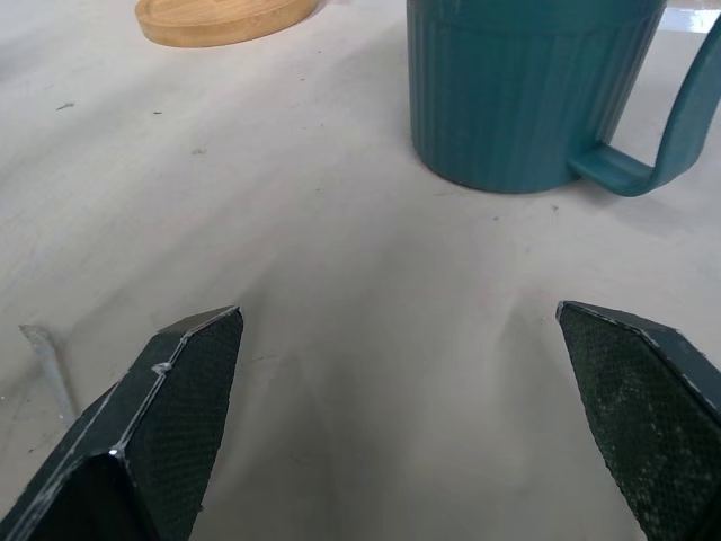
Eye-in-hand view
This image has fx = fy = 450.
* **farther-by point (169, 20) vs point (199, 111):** 45 millimeters
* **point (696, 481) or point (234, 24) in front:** point (696, 481)
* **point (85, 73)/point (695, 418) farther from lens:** point (85, 73)
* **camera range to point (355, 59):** 225 millimeters
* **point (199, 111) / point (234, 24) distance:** 75 millimeters
